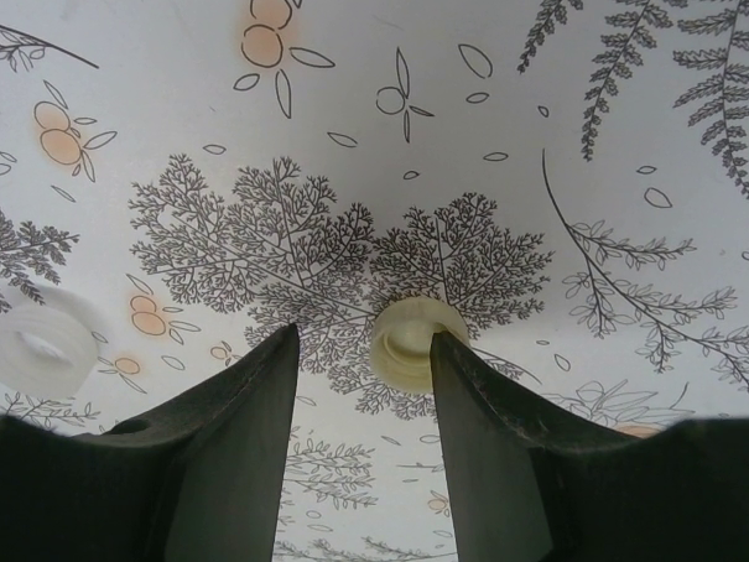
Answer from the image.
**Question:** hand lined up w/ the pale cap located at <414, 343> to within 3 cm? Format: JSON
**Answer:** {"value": true}

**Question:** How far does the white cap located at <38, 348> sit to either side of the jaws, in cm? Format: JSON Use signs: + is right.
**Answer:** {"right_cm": -10.5}

